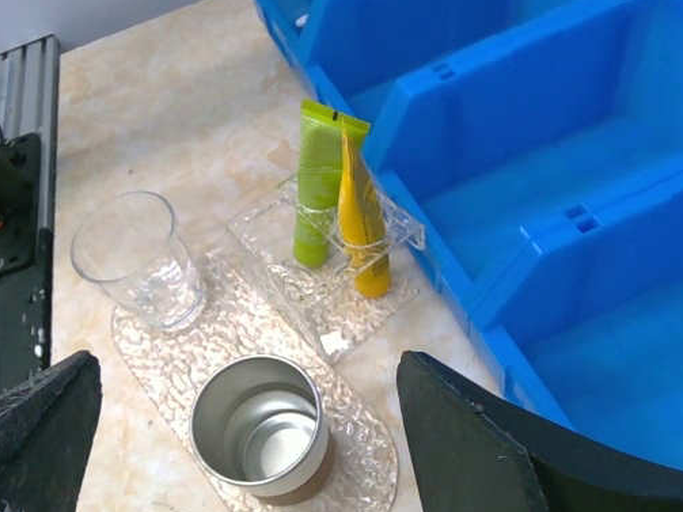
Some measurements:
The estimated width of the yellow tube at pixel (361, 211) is 29 mm.
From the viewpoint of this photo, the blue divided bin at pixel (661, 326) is 380 mm away.
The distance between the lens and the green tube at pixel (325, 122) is 364 mm.
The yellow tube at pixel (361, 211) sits 366 mm from the camera.
